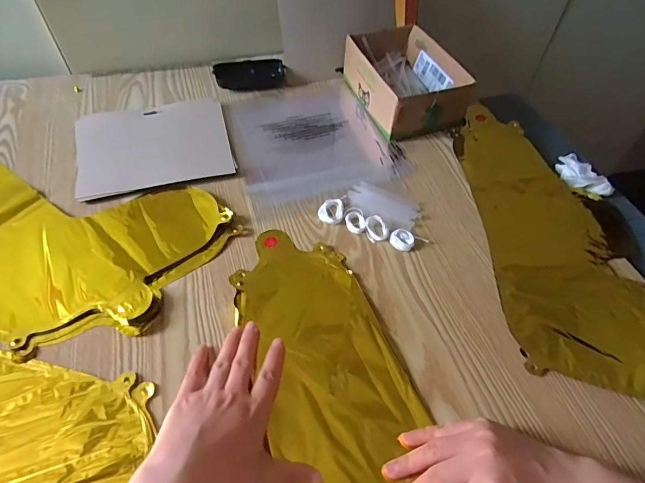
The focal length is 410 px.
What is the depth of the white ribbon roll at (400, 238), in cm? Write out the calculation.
Edge pixels: (389, 240), (414, 240)
True size ≈ 3.0 cm
Size in pixels = 414 − 389 = 25 px
Distance from the camera = focal length × true size / size in pixels = 410 × 3.0 / 25 = 49.2 cm
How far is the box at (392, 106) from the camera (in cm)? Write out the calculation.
Edge pixels: (345, 81), (475, 81)
True size ≈ 20.3 cm
Size in pixels = 475 − 345 = 130 px
Distance from the camera = focal length × true size / size in pixels = 410 × 20.3 / 130 = 64.0 cm
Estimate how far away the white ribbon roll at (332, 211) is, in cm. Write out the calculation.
Edge pixels: (317, 211), (344, 211)
True size ≈ 3.2 cm
Size in pixels = 344 − 317 = 27 px
Distance from the camera = focal length × true size / size in pixels = 410 × 3.2 / 27 = 48.6 cm
